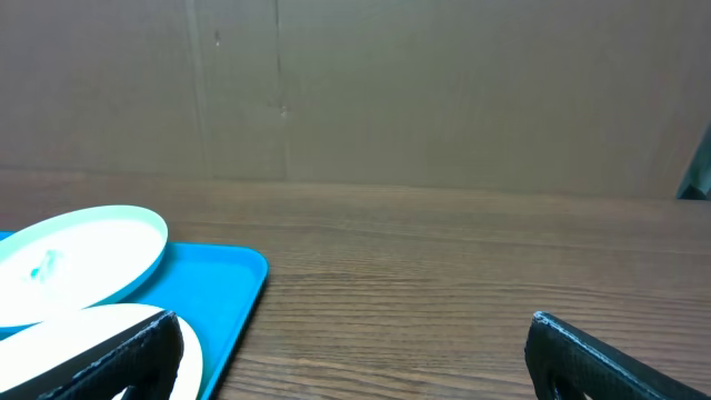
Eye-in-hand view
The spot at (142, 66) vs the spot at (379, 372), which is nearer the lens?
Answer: spot at (379, 372)
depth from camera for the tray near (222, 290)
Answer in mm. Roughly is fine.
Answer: 373
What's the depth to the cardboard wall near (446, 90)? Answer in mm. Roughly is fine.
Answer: 562
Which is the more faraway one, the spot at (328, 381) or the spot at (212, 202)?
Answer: spot at (212, 202)
